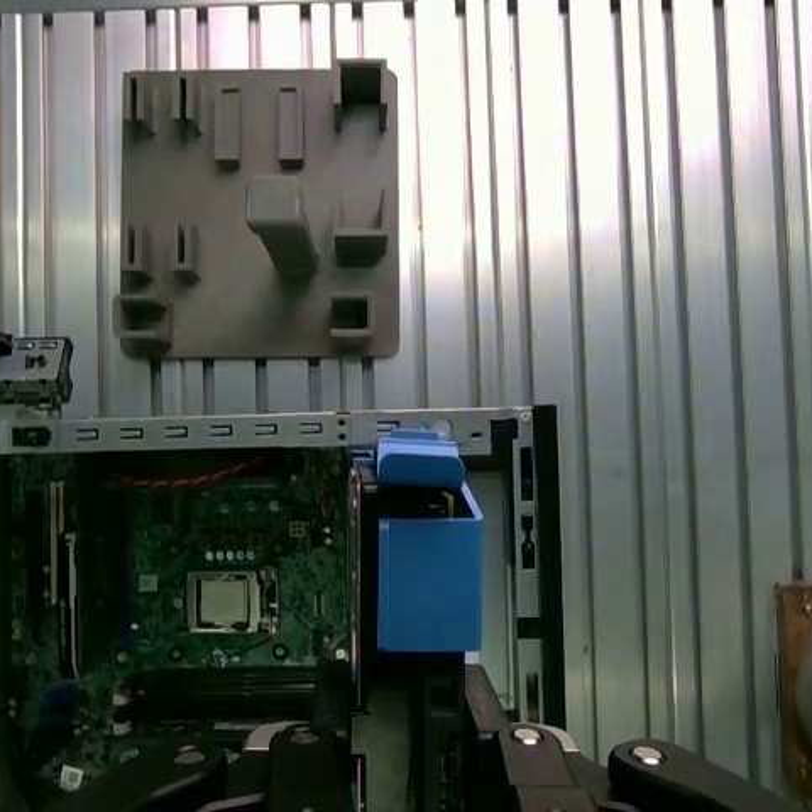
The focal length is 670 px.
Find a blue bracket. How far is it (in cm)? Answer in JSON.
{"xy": [428, 554], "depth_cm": 12.4}
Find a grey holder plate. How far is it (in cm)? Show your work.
Pixel: (246, 139)
Endpoints: (257, 71), (257, 356)
Size in the image = 356 - 71 = 285 px
Actual size ≈ 21.2 cm
Depth = focal length * actual size / size in the image = 670 * 21.2 / 285 = 49.8 cm
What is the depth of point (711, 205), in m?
0.507
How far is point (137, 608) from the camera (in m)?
0.477
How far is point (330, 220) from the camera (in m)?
0.496
